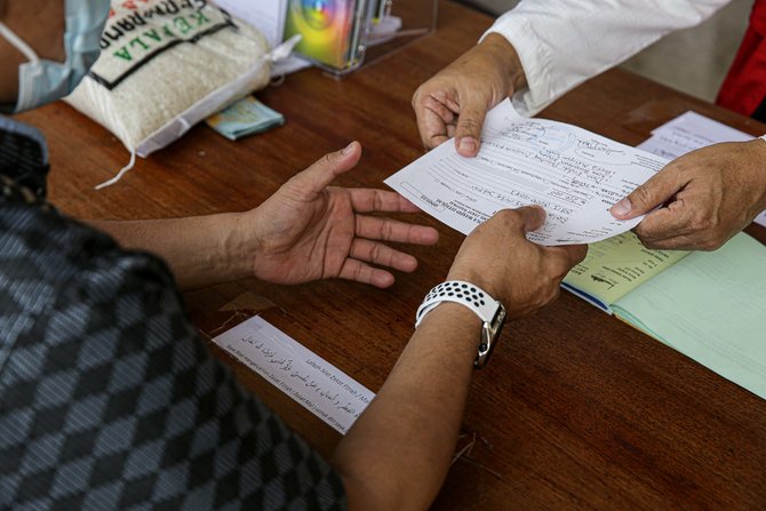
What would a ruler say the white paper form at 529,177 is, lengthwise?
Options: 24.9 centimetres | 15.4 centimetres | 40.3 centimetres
24.9 centimetres
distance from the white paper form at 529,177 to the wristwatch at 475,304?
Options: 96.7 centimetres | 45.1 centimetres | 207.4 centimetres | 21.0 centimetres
21.0 centimetres
